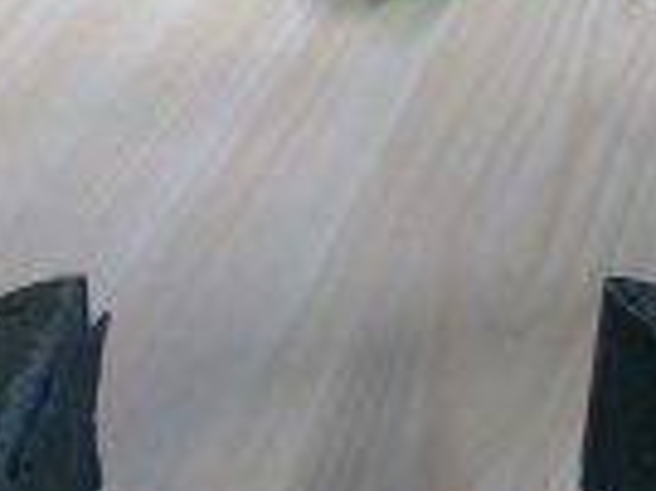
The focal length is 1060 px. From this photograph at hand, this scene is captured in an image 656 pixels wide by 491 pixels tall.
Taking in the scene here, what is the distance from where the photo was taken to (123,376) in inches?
7.26

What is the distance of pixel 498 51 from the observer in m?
0.254

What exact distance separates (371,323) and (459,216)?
0.112ft

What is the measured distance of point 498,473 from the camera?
0.180m

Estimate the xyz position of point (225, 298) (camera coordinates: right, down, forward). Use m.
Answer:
(-0.020, 0.010, 0.198)

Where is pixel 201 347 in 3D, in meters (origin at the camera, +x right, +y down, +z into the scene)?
(-0.023, 0.019, 0.190)

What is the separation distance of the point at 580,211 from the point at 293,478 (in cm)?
8.8

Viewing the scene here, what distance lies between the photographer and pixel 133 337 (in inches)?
7.47

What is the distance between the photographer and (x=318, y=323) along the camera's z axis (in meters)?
0.197

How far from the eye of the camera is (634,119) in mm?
244

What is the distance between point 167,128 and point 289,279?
1.86 inches

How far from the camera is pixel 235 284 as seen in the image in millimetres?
200

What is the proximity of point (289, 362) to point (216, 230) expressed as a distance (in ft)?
0.110

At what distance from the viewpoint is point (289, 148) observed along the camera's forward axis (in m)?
0.225

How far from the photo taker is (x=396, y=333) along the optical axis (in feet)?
0.648

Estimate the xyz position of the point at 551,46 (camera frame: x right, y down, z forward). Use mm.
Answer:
(52, -47, 257)
